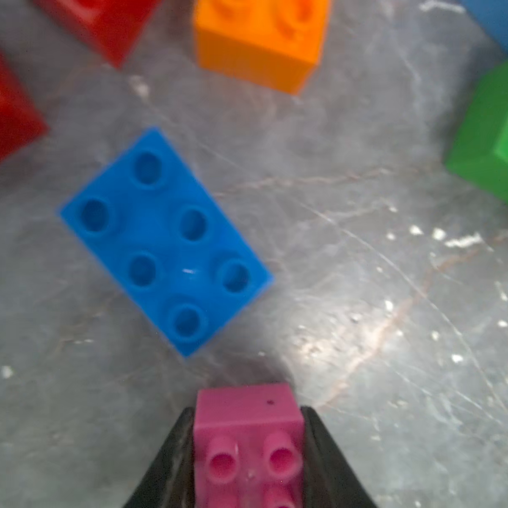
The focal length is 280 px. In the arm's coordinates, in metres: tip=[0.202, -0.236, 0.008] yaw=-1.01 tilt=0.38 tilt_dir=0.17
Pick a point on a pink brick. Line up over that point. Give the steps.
Pink brick: pixel (248, 403)
Going straight down, the gripper lands at: (246, 417)
Error right in the image ≈ 0.000 m
Error up in the image ≈ 0.009 m
Image right, in the arm's axes = (cos(yaw), sin(yaw)) = (cos(-1.01), sin(-1.01)) = (0.532, -0.847)
Image up, in the arm's axes = (-sin(yaw), cos(yaw)) = (0.847, 0.532)
Move = error right * image right + error up * image up = 0.000 * (0.532, -0.847) + 0.009 * (0.847, 0.532) = (0.008, 0.005) m
New position = tip + move = (0.202, -0.236) + (0.008, 0.005) = (0.210, -0.231) m
Distance to move = sqrt(0.008^2 + 0.005^2) = 0.009 m
Lined up already (within 0.02 m)? 0.009 < 0.02, so yes
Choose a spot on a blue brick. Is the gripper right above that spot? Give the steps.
Blue brick: pixel (164, 240)
Going straight down, the gripper lands at: (246, 417)
Error right in the image ≈ -0.022 m
Error up in the image ≈ 0.057 m
Image right, in the arm's axes = (cos(yaw), sin(yaw)) = (cos(-1.01), sin(-1.01)) = (0.532, -0.847)
Image up, in the arm's axes = (-sin(yaw), cos(yaw)) = (0.847, 0.532)
Move = error right * image right + error up * image up = -0.022 * (0.532, -0.847) + 0.057 * (0.847, 0.532) = (0.037, 0.049) m
New position = tip + move = (0.202, -0.236) + (0.037, 0.049) = (0.239, -0.187) m
Distance to move = sqrt(0.037^2 + 0.049^2) = 0.061 m
Lined up (within 0.02 m)? 0.061 >= 0.02, so no
